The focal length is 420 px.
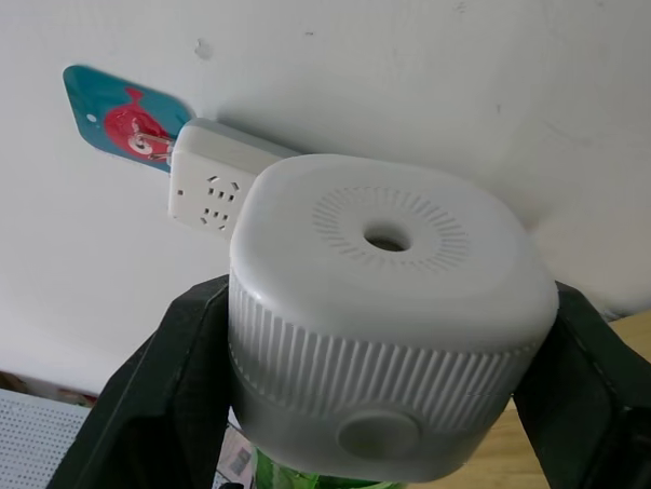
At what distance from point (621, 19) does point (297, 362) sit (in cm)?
18.8

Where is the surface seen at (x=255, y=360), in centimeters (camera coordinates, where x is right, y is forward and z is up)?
(-1.1, 6.9, -1.9)

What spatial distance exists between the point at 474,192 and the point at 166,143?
0.747 feet

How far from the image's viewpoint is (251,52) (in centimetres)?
20.7

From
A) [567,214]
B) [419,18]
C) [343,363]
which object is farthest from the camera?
[567,214]

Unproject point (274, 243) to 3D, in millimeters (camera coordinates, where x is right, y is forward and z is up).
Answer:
(-8, 70, 0)

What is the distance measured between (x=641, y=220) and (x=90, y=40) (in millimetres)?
328

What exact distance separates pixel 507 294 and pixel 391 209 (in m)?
0.028

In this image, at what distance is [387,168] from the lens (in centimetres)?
9.6

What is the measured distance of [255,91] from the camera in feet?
0.744

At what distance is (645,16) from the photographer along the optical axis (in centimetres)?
15.8

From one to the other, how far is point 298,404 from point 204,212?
0.223 meters

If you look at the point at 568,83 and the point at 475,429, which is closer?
the point at 475,429

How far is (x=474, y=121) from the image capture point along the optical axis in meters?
0.214

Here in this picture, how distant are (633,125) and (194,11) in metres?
0.215

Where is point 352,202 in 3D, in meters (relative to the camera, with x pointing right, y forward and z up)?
(0.005, 0.084, 0.008)

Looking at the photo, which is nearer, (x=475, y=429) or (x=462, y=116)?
(x=475, y=429)

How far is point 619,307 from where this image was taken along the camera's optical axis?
1.084 feet

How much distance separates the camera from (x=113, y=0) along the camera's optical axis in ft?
0.645

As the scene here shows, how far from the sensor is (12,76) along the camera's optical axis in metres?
0.248

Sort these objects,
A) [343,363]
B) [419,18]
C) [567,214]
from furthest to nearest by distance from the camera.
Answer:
[567,214] → [419,18] → [343,363]

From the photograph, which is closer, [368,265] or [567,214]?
[368,265]

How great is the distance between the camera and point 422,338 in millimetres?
62
